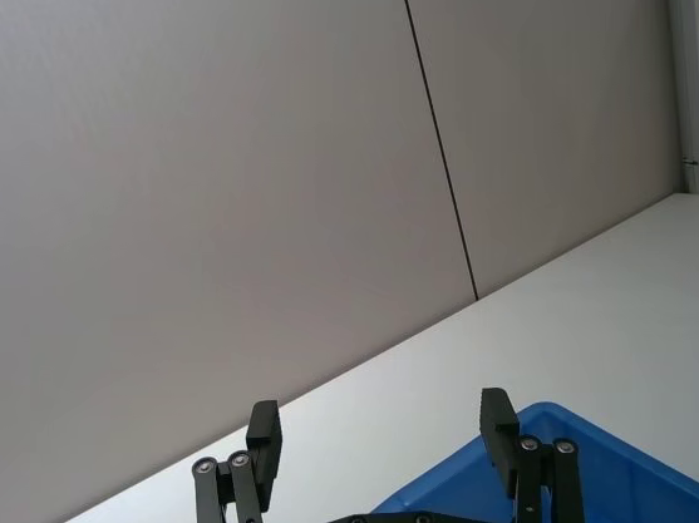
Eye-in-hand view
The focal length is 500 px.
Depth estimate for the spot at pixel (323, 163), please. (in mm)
525 mm

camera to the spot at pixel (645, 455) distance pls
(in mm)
274 mm

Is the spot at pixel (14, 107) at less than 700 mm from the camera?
yep

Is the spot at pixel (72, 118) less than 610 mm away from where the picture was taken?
yep

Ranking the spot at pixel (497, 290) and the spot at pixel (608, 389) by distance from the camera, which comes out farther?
the spot at pixel (497, 290)

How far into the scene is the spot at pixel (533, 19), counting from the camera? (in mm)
609 mm

